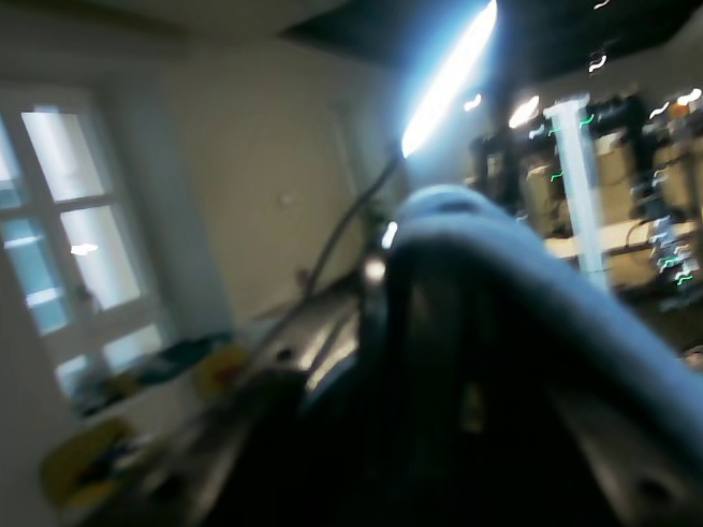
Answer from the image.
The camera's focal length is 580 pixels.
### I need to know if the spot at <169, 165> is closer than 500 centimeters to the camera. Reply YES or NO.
YES

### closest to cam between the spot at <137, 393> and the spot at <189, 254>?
the spot at <137, 393>

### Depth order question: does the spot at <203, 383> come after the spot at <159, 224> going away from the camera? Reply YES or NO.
NO

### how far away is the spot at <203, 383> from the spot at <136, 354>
36 centimeters

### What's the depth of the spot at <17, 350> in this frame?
225 centimeters

